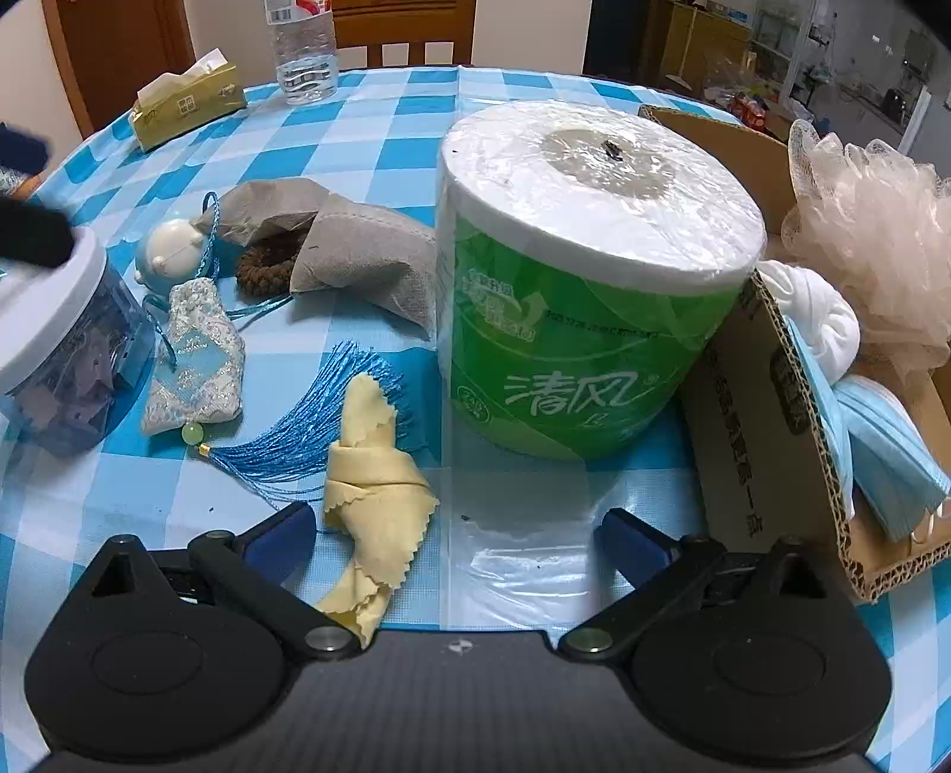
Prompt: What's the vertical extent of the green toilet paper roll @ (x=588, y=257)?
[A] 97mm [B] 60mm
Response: A

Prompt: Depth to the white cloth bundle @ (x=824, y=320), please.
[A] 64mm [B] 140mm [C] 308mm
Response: B

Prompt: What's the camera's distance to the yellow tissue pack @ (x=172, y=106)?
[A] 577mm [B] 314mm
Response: B

